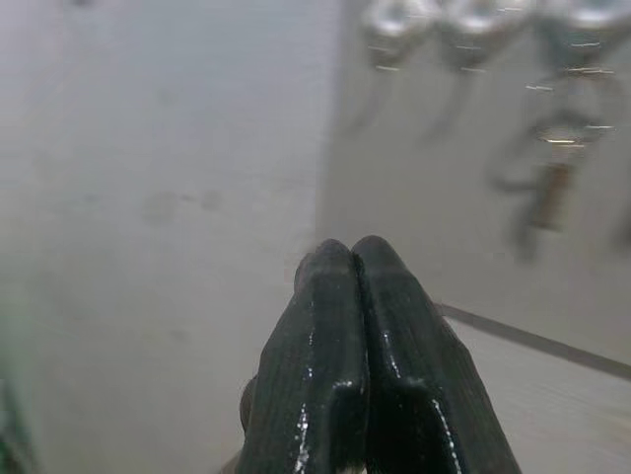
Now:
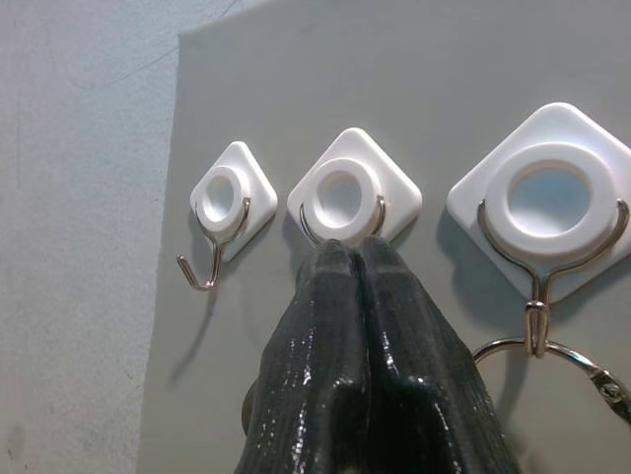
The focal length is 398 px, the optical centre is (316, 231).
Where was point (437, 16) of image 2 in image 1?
out of view
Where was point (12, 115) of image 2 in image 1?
out of view
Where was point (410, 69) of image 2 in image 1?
out of view
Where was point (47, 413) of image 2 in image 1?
[230, 197]
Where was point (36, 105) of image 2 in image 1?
out of view
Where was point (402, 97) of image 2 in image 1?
out of view
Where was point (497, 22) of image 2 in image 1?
out of view
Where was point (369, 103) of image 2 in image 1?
out of view
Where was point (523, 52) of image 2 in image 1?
out of view
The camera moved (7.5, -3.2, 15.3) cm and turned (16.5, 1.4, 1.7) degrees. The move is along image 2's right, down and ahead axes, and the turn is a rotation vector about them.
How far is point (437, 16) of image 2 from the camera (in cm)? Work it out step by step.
In image 1: out of view, so can't triangulate
Estimated depth ≈ 12.5 cm
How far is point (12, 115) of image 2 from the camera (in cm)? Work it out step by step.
In image 1: out of view, so can't triangulate
Estimated depth ≈ 34.1 cm
